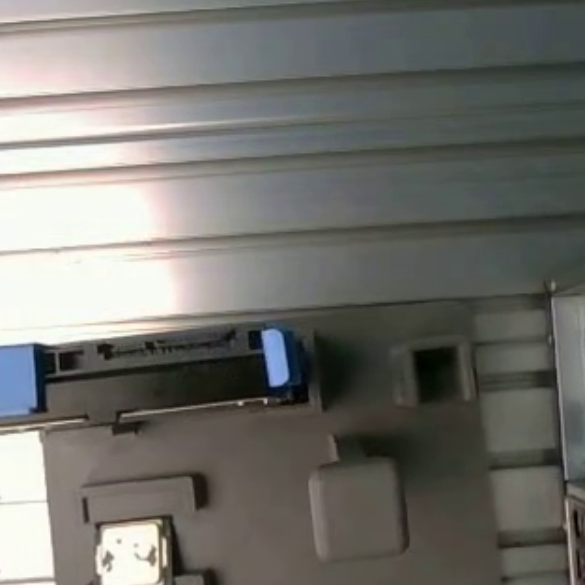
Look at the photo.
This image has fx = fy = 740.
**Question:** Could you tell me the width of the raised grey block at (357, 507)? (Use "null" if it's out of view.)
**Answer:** about 2.8 cm

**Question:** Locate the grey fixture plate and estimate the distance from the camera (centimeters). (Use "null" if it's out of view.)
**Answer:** (365, 432), 36.8 cm

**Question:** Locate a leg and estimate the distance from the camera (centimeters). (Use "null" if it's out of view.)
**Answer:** null

